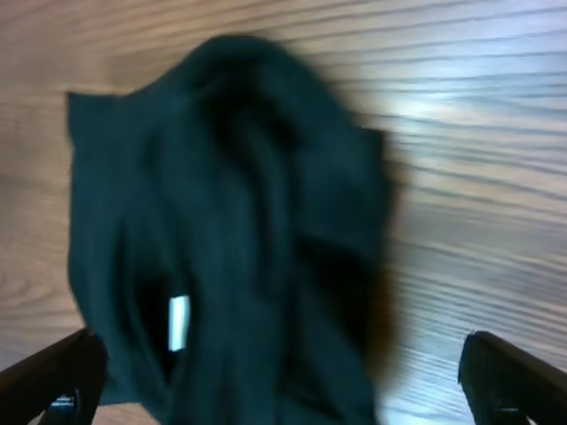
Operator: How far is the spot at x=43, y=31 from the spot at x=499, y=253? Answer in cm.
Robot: ~32.4 cm
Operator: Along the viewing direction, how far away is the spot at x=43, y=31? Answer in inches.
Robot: ~10.6 in
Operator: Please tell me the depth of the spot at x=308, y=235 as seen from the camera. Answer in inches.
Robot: ~7.8 in
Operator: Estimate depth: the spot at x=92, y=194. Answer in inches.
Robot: ~9.4 in
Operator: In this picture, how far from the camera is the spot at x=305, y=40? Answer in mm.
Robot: ~199 mm
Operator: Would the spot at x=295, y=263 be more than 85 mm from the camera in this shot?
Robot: Yes
